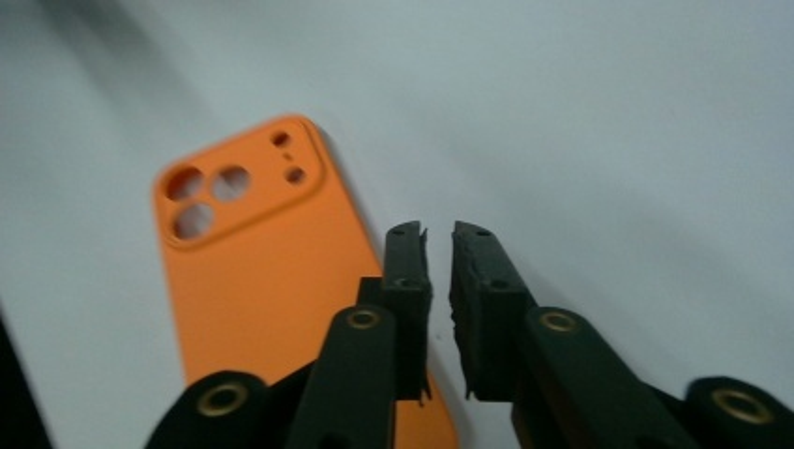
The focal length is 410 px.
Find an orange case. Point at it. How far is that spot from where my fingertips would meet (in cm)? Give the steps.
Where the fingertips would meet: at (428, 248), depth ≈ 11.2 cm
Orange case: at (268, 255), depth ≈ 14.6 cm
Forward = object depth - fingertip depth = 14.6 - 11.2 = 3.4 cm
Right of the fingertips ≈ -5.5 cm
Down from the fingertips ≈ 0.5 cm
Straight-line distance = sqrt(forward^2 + right^2 + down^2) = sqrt(3.4^2 + (-5.5)^2 + 0.5^2) = 6.5 cm
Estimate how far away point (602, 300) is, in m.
0.136
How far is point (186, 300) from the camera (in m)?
0.144
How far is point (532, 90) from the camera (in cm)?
17.6
